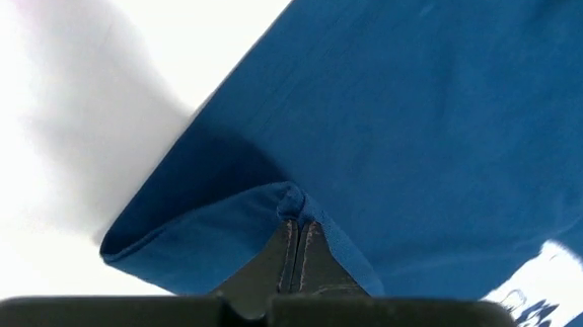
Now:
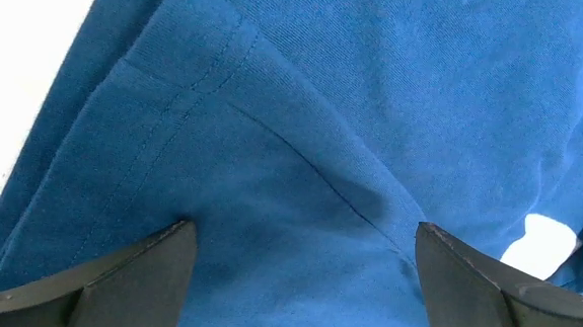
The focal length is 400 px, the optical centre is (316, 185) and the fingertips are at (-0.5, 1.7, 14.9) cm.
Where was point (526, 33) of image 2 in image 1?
[567, 89]
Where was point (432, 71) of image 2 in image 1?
[488, 106]
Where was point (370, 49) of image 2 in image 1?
[443, 82]
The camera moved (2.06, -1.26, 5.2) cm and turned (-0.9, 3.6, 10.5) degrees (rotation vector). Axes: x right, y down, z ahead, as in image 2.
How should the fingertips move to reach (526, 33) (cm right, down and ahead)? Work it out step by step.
In image 1: (567, 89)
Lens distortion: small, but there's too little parallax to triangulate reliably
Estimated depth: about 18.0 cm
Right of the camera: about 9.6 cm
Down from the camera: about -6.9 cm
Offset = (right, down, depth) - fingertips = (9.6, -6.9, 18.0) - (-0.5, 1.7, 14.9) = (10.1, -8.6, 3.1) cm
Would the fingertips close on that exact spot? no
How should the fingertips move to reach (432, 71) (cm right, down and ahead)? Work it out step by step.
In image 1: (488, 106)
Lens distortion: small
Corrected for the turn = (488, 106) rotated by (0.9, -3.6, -10.5) degrees = (442, 74)
Disparity in x = 442 - 432 = 10 px
Pixels from centre = 442 - 316 = 126 px
Depth = (focal length * move right - pixels from centre * move ahead) / disparity = (400 * 2.06 - 126 * 5.2) / 10 = (824 - 655.2) / 10 = 168.8 / 10 = 16.9 cm
Right of the camera = (x - centre x) * depth / focal length = (432 - 316) * 16.9 / 400 = 4.9 cm
Down from the camera = (y - centre y) * depth / focal length = (71 - 185) * 16.9 / 400 = -4.8 cm
Offset = (right, down, depth) - fingertips = (4.9, -4.8, 16.9) - (-0.5, 1.7, 14.9) = (5.4, -6.5, 2.0) cm
Would the fingertips close on that exact spot? no
